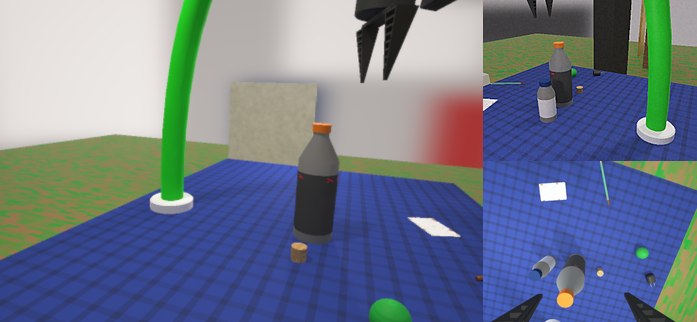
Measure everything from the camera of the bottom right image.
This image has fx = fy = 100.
Of the spot at pixel (568,289) and the ball at (642,253), which one is farther from the camera?
Answer: the ball at (642,253)
Of the pencil at (604,182) and the bottle at (571,280), which one is farther from the camera?
Answer: the pencil
Of the card at (552,191) and the spot at pixel (641,167), which one is farther from the camera?
Answer: the spot at pixel (641,167)
Of the plug at (650,278) and the spot at pixel (568,268), which one is farther from the camera?
Answer: the plug at (650,278)
Of the spot at pixel (696,286) and the spot at pixel (553,282), which one is farther from the camera?
Answer: the spot at pixel (696,286)
Please report the distance between the lens and the cylinder at (600,272). Answer in cm. Round it. Say it as you would aloud.
Answer: thirty-seven centimetres
How far away does the spot at pixel (550,199) sit from the point where this was shot in cm? Round it. Say it as you would aloud.
Answer: thirty-five centimetres
